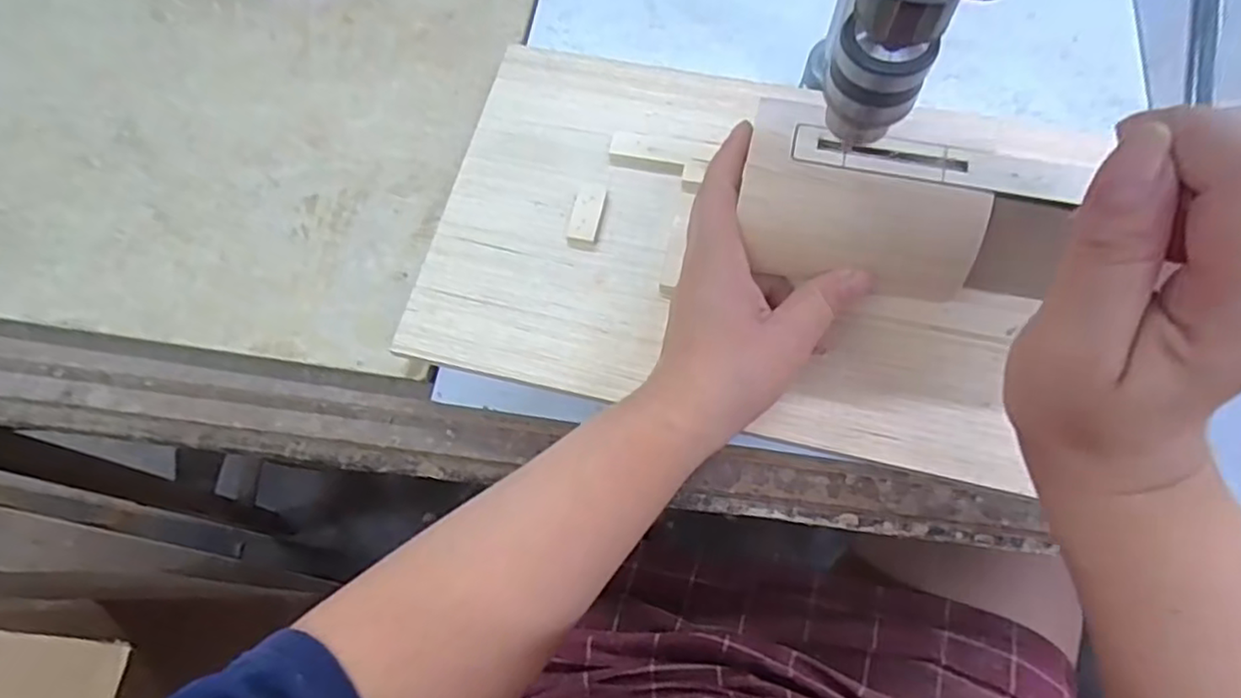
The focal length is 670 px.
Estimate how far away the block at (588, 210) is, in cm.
37.2
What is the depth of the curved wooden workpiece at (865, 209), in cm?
29.3
